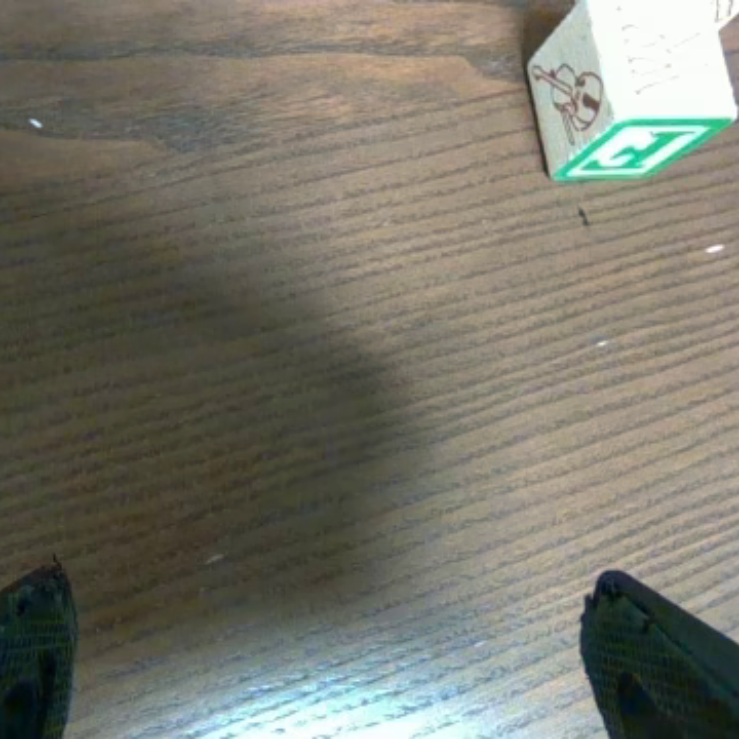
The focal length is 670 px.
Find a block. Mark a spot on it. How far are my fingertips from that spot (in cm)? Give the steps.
Where the fingertips would meet: at (325, 606), depth ≈ 9.5 cm
Block: at (629, 81), depth ≈ 13.6 cm
Forward = object depth - fingertip depth = 13.6 - 9.5 = 4.1 cm
Right of the fingertips ≈ 6.2 cm
Down from the fingertips ≈ -9.3 cm
Distance = sqrt(forward^2 + right^2 + down^2) = sqrt(4.1^2 + 6.2^2 + (-9.3)^2) = 11.9 cm
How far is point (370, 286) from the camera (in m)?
0.15
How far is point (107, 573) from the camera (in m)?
0.13
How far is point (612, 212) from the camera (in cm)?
16.7
